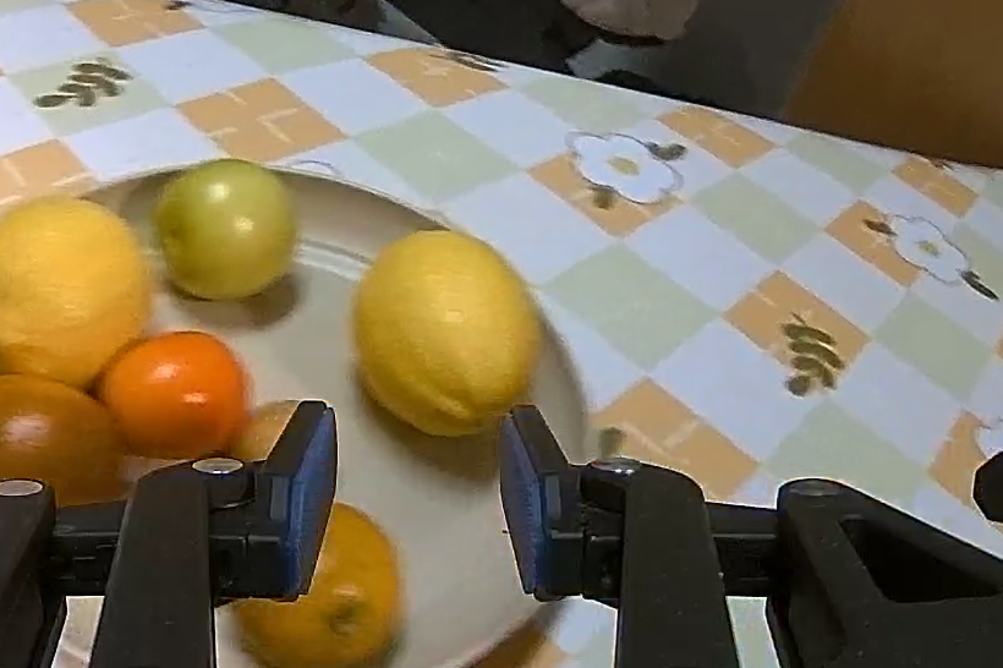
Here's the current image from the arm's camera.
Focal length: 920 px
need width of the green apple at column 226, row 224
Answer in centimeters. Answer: 4.4 centimeters
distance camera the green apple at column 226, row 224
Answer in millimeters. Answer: I'd estimate 279 millimeters.
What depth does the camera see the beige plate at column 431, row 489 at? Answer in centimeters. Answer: It's 25.9 centimeters away.
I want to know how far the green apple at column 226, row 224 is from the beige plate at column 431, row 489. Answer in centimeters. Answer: My estimate is 10.1 centimeters.
